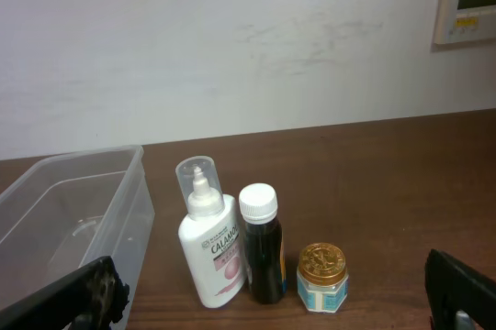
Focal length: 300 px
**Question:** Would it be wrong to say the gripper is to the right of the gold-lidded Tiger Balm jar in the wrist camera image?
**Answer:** yes

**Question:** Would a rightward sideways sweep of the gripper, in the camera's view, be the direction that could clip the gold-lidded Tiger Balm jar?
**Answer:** yes

